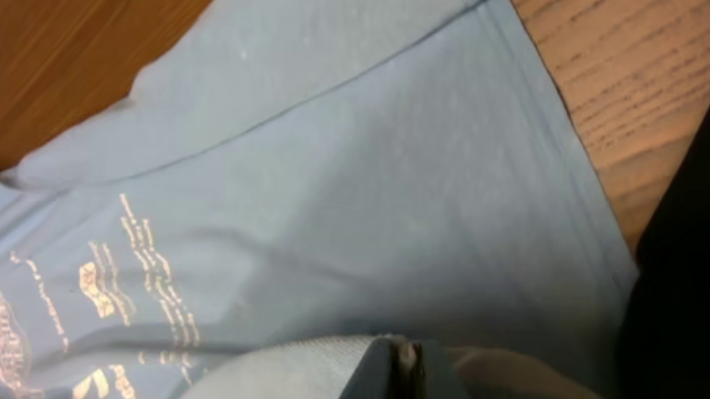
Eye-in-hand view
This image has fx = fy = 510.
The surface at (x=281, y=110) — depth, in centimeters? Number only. 26.4
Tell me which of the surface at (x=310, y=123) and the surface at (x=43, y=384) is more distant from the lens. surface at (x=43, y=384)
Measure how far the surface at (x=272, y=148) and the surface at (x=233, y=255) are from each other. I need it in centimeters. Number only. 6.7
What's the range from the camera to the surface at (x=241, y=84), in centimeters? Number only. 27.6
